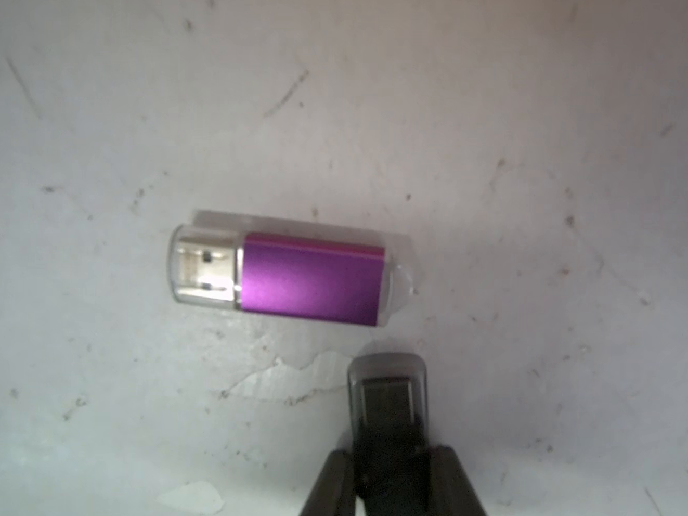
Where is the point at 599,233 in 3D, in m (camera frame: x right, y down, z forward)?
(0.061, -0.006, 0.076)

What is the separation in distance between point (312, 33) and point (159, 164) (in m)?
0.042

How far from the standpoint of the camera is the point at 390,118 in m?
0.076

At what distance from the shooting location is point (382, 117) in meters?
0.076

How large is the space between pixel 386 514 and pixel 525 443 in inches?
1.64

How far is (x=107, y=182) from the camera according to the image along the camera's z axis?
8.5cm

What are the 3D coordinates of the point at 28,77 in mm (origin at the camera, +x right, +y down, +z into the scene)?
(-64, -34, 82)

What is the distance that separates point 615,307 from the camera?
7.9 cm

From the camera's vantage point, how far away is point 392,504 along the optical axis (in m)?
0.086

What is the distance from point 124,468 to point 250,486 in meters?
0.034

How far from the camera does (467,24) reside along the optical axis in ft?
0.231

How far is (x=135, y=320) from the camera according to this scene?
9.2 centimetres

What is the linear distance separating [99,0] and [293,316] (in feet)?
0.230

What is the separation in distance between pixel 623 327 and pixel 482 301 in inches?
1.47

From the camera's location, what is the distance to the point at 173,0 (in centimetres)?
7.6

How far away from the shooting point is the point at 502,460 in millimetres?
92

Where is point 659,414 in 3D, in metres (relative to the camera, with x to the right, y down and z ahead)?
(0.086, 0.040, 0.084)

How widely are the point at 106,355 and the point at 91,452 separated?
2.9cm
